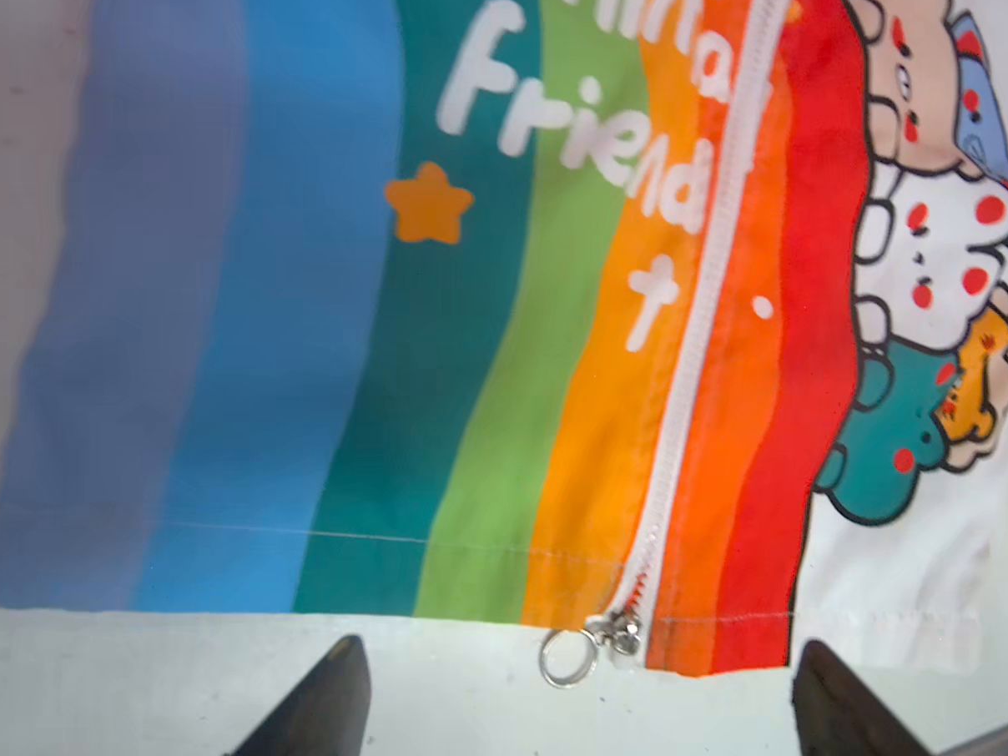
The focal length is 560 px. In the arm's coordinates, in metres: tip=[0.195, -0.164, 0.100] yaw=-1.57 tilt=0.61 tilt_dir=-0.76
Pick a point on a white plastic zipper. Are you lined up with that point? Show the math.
White plastic zipper: pixel (617, 631)
Where the gripper would land if it went straight down: (452, 522)
Offset right in the image ≈ 0.059 m
Offset up in the image ≈ -0.046 m
Image right, in the arm's axes = (cos(yaw), sin(yaw)) = (cos(-1.57), sin(-1.57)) = (0.001, -1.000)
Image up, in the arm's axes = (-sin(yaw), cos(yaw)) = (1.000, 0.001)
Move = offset right · image right + offset up · image up = 0.059 · (0.001, -1.000) + (-0.046) · (1.000, 0.001) = (-0.046, -0.059) m
Target = tip + move = (0.195, -0.164) + (-0.046, -0.059) = (0.149, -0.223) m
Length of the move = √((-0.046)² + (-0.059)²) = 0.075 m
Lined up (within 0.02 m)? 0.075 ≥ 0.02, so no
